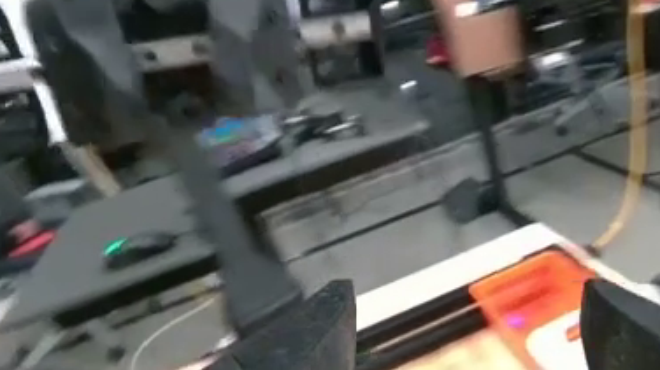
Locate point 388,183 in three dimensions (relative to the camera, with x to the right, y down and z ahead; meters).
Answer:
(0.384, -0.011, 3.602)

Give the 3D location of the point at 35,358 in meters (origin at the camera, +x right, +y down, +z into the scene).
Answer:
(-1.348, 0.813, 2.853)

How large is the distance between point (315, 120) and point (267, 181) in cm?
24.2

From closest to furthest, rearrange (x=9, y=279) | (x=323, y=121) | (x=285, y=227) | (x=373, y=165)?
1. (x=373, y=165)
2. (x=323, y=121)
3. (x=9, y=279)
4. (x=285, y=227)

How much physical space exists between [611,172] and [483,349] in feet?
8.268

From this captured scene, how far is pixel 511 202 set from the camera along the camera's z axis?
9.229ft

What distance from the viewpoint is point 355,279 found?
2607 mm

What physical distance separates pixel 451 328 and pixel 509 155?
2932 millimetres

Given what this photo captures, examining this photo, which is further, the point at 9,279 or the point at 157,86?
the point at 9,279

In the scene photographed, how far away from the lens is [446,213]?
115.61 inches

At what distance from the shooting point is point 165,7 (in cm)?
26.1

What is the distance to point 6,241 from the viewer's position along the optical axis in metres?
2.706

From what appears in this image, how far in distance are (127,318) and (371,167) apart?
2380mm

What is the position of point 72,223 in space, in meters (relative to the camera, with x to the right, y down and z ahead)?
(-0.580, 0.090, 1.407)

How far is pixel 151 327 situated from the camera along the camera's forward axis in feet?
9.312

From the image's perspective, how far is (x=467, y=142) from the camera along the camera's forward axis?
3.704 metres

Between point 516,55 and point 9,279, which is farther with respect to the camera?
point 9,279

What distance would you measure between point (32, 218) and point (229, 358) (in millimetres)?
3100

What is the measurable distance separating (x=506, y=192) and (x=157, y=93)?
2877 mm

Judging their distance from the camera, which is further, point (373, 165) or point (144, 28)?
point (373, 165)

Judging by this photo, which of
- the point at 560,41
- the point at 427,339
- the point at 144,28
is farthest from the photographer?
the point at 560,41

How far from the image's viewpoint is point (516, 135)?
3639 mm

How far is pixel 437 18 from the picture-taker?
2.359 m
